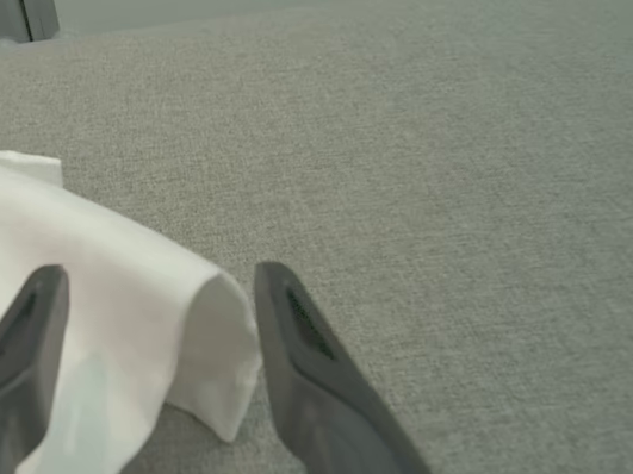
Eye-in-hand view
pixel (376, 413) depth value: 8.1 centimetres
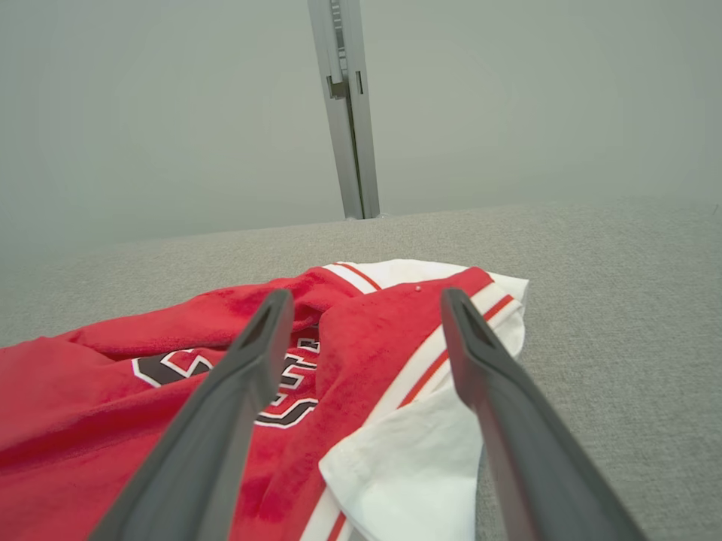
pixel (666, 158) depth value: 65.0 centimetres
